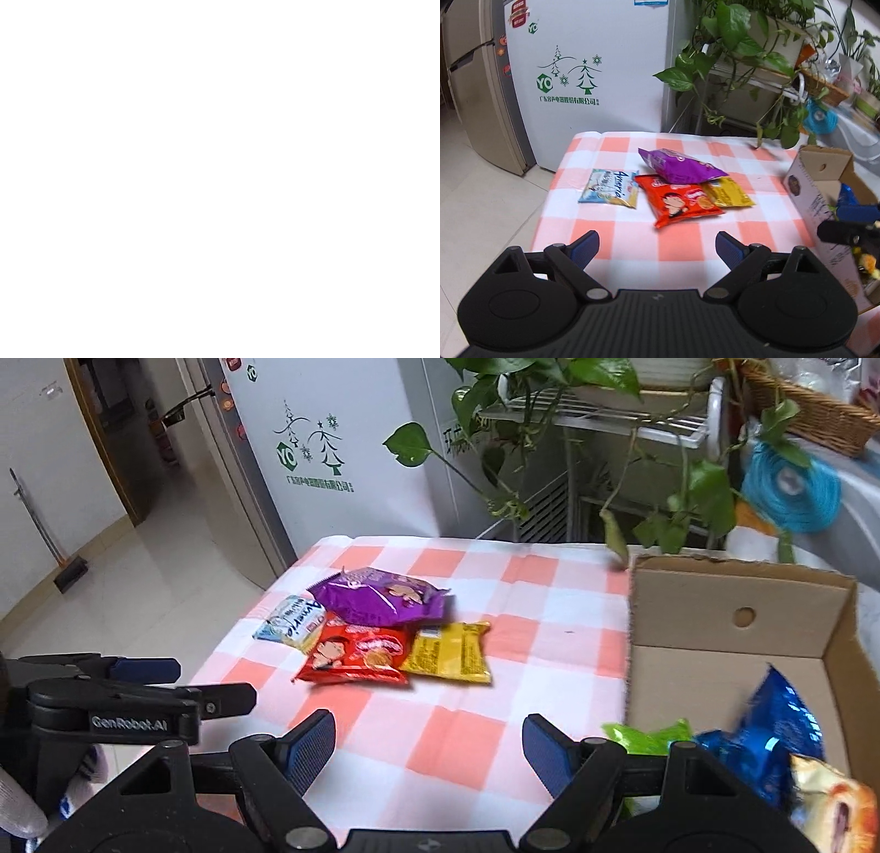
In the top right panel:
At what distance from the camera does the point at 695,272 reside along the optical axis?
8.49 inches

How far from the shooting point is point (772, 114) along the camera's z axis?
55.0 cm

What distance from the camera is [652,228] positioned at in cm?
25.7

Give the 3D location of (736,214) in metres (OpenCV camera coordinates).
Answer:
(0.114, 0.042, 0.278)

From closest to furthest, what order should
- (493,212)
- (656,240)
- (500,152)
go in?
(656,240) → (493,212) → (500,152)

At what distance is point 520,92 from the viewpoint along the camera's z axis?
0.493 metres

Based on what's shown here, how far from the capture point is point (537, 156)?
689 millimetres

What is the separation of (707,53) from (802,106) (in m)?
0.236

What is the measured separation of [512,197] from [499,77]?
17.41 inches

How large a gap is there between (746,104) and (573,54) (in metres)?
0.523

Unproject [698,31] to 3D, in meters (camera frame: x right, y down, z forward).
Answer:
(0.097, -0.361, 0.376)

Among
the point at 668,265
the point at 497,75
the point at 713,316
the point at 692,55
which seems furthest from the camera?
the point at 497,75

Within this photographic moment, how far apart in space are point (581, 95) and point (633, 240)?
0.377 metres

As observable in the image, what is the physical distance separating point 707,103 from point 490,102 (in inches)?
29.58

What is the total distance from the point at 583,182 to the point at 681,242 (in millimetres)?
175

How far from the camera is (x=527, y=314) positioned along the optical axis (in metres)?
0.043

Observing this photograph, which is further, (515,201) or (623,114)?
(515,201)

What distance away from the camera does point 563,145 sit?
0.587 m

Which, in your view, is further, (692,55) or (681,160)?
(692,55)

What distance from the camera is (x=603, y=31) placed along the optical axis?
315 millimetres

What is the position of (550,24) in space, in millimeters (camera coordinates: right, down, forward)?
(-252, -379, 320)

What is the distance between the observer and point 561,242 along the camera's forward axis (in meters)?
0.231

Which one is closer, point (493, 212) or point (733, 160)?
point (733, 160)
